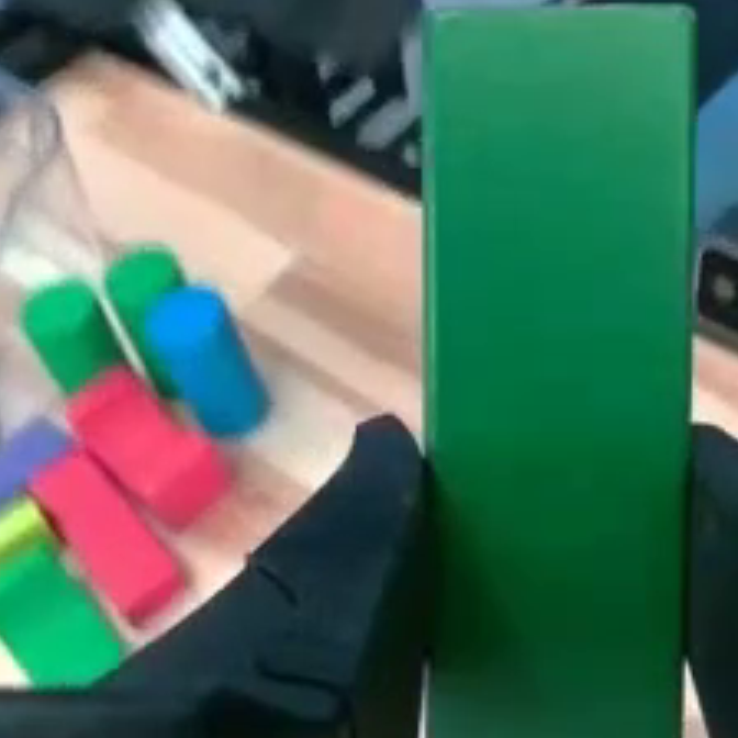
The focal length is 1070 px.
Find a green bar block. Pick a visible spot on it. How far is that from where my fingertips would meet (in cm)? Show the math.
Where the fingertips would meet: at (544, 484), depth ≈ 11.0 cm
Green bar block: at (555, 133), depth ≈ 9.5 cm
Forward = object depth − fingertip depth = 9.5 − 11.0 = -1.5 cm
Right of the fingertips ≈ 0.0 cm
Down from the fingertips ≈ -3.4 cm
Total distance = √(forward² + right² + down²) = √((-1.5)² + 0.0² + (-3.4)²) = 3.7 cm
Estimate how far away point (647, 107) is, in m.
0.095
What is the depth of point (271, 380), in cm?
43.9
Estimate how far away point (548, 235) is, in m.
0.096
